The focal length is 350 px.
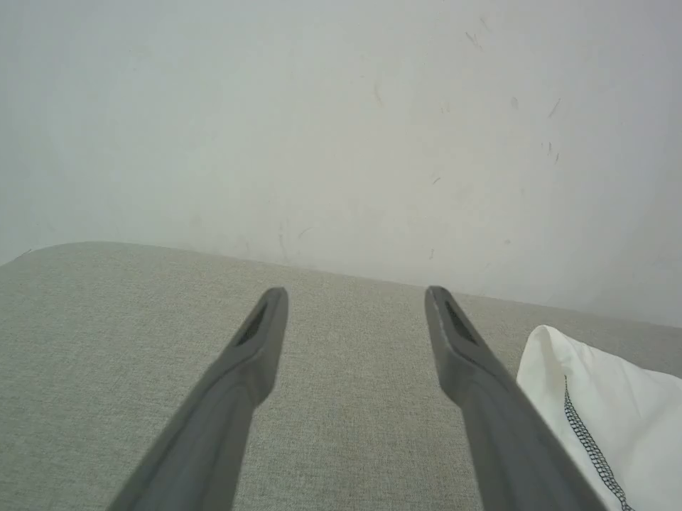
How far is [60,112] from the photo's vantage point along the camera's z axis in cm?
54.7

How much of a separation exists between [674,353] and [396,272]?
0.408 m

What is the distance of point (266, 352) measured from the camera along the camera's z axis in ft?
0.268

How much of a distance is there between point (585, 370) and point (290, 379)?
0.704 ft

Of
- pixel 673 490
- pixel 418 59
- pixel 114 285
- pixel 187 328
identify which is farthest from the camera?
pixel 418 59

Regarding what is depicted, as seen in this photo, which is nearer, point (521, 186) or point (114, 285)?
point (114, 285)

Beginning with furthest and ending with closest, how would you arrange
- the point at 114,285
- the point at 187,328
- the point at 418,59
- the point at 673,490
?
the point at 418,59
the point at 114,285
the point at 187,328
the point at 673,490

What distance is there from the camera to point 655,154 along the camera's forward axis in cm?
51.2

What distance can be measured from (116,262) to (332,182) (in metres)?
0.315

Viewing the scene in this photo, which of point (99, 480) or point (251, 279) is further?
point (251, 279)

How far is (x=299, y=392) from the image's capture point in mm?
267

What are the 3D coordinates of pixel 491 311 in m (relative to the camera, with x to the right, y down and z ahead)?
(0.179, 0.068, 0.408)

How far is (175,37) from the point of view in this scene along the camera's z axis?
19.14 inches

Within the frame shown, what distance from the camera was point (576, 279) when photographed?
0.629 m

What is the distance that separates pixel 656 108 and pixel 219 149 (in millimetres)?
681

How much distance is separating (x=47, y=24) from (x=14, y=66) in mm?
88

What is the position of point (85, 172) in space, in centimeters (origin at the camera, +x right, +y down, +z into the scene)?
(-42.0, -13.7, 59.3)

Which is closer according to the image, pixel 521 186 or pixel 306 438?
pixel 306 438

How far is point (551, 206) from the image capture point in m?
0.565

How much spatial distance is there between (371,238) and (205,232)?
290mm

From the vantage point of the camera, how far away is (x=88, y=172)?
0.591 meters

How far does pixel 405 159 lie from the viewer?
54.5 centimetres

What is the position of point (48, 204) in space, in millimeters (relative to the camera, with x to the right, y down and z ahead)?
(-507, -88, 625)
